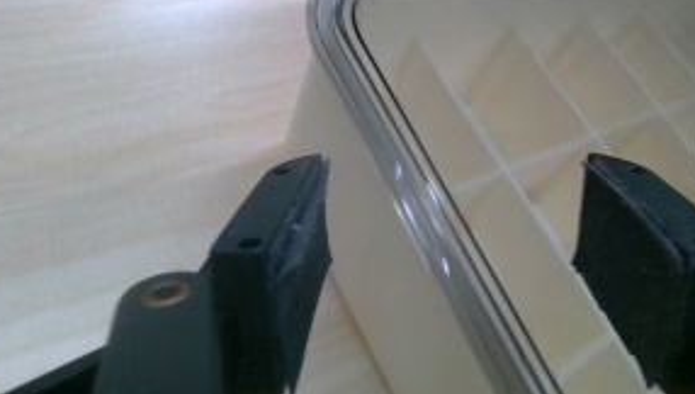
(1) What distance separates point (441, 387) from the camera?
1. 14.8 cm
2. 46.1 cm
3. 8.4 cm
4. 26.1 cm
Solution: 1
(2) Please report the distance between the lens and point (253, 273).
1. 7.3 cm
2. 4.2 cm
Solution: 1
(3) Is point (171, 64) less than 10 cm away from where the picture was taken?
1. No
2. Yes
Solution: 1
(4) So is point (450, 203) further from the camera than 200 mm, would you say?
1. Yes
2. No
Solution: 2
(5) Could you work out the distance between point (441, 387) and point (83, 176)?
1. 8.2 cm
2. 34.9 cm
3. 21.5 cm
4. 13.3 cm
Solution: 4
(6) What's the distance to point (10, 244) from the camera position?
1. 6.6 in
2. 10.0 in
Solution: 1
